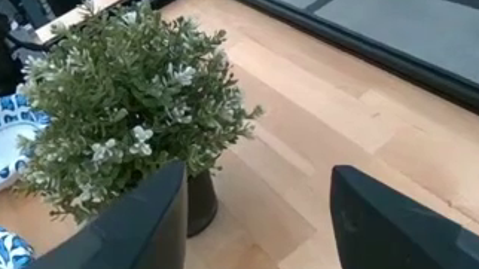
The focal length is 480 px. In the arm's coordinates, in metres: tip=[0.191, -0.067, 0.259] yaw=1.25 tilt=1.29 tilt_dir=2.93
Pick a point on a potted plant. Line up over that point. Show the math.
Potted plant: at (136, 106)
Spot straight below the gripper: below the image
Offset right in the image ≈ -0.112 m
Offset up in the image ≈ 0.199 m
Image right, in the arm's axes = (cos(yaw), sin(yaw)) = (cos(1.25), sin(1.25)) = (0.315, 0.949)
Image up, in the arm's axes = (-sin(yaw), cos(yaw)) = (-0.949, 0.315)
Move = offset right × image right + offset up × image up = -0.112 × (0.315, 0.949) + 0.199 × (-0.949, 0.315) = (-0.224, -0.044) m
Target = tip + move = (0.191, -0.067) + (-0.224, -0.044) = (-0.033, -0.111) m
Length of the move = √((-0.224)² + (-0.044)²) = 0.228 m
Already lined up (within 0.02 m)? 0.228 ≥ 0.02, so no
